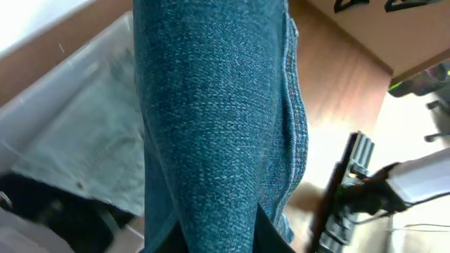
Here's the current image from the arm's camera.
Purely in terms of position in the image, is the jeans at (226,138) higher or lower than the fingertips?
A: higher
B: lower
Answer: A
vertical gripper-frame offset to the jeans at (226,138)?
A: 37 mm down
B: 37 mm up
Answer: B
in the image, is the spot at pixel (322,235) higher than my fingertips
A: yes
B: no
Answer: B
